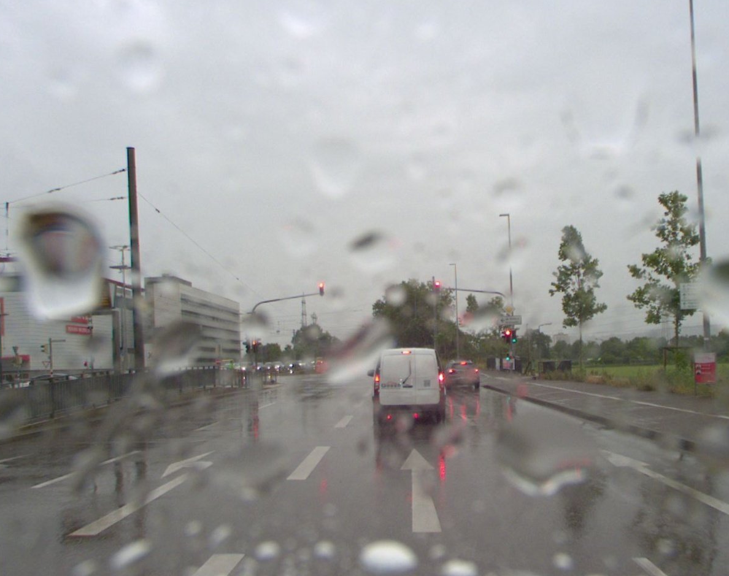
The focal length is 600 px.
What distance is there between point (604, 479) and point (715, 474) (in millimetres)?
1399

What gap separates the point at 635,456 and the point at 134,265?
1759cm

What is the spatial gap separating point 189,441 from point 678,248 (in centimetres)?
1850

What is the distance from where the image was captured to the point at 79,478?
26.4 feet

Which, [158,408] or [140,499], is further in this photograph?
[158,408]

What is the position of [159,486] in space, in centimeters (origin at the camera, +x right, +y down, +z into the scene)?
(-249, 241, 723)

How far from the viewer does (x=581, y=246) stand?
32890 millimetres

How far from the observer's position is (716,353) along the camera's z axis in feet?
53.0

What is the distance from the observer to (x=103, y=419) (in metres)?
15.6

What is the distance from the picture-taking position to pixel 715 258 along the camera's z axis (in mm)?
21532

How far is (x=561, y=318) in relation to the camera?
1504 inches

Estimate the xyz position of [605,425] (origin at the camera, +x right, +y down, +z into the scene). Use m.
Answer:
(5.21, 2.93, 12.24)

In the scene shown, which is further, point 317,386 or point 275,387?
point 317,386

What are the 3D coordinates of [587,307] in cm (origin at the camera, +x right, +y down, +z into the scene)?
(1210, 107, 3156)

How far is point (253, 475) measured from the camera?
7752 mm

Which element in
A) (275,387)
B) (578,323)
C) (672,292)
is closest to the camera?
(672,292)

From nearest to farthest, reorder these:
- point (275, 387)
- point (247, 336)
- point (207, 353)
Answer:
point (275, 387), point (247, 336), point (207, 353)

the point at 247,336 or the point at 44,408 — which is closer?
the point at 44,408

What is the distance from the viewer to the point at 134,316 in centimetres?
2072

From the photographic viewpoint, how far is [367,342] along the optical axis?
45.0ft

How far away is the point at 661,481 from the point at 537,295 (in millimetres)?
32910

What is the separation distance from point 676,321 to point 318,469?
57.8 ft

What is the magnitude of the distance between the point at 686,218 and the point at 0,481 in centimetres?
2237
